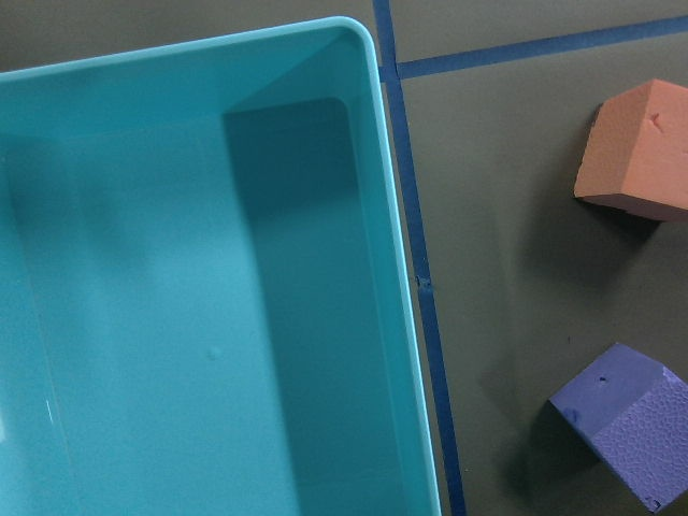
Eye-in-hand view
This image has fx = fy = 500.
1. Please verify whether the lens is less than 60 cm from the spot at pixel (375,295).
yes
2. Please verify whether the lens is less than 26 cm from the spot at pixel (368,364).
no
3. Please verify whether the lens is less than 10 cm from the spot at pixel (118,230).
no
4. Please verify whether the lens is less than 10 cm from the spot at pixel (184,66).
no
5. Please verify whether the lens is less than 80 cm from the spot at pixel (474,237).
yes
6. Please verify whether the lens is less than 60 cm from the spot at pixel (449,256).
yes
